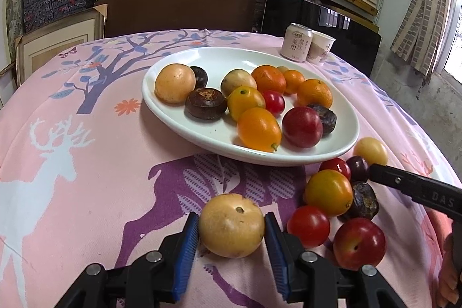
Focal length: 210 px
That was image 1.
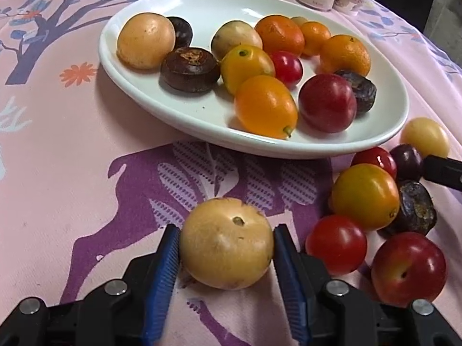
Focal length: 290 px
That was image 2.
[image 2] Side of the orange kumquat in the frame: right.
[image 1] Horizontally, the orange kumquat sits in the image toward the right.
